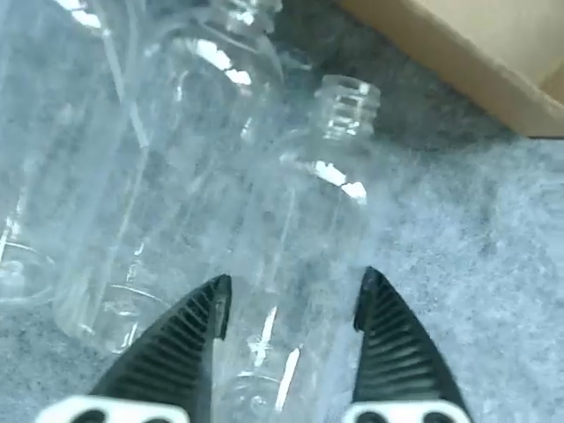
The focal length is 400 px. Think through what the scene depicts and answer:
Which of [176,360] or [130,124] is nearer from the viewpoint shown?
[176,360]

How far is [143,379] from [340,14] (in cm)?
11.6

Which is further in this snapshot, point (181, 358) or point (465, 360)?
point (465, 360)

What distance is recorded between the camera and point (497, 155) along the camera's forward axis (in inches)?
5.24

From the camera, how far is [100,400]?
2.83 inches

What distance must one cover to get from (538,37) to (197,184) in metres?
0.12

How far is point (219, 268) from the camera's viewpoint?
0.469 feet

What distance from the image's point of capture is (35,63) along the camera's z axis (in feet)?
0.43

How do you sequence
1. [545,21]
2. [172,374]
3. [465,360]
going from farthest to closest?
1. [465,360]
2. [545,21]
3. [172,374]

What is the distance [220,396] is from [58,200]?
9.3cm

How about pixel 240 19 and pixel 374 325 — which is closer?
pixel 374 325

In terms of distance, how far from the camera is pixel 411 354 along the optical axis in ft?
0.30

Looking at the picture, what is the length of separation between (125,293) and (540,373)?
156mm

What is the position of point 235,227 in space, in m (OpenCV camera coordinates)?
(-0.020, 0.006, 0.140)

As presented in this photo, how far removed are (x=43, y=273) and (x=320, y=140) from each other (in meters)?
0.11

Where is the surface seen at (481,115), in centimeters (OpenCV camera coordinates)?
(6.2, -3.2, 13.1)

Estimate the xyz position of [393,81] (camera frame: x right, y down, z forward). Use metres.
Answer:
(0.033, -0.043, 0.130)

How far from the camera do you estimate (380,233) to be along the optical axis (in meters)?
0.14

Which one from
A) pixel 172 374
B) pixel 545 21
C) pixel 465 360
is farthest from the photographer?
pixel 465 360

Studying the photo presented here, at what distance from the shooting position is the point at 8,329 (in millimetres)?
149

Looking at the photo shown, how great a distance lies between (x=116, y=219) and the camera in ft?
0.46

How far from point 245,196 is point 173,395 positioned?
7.2cm

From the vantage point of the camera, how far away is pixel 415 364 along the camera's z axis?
0.09 meters
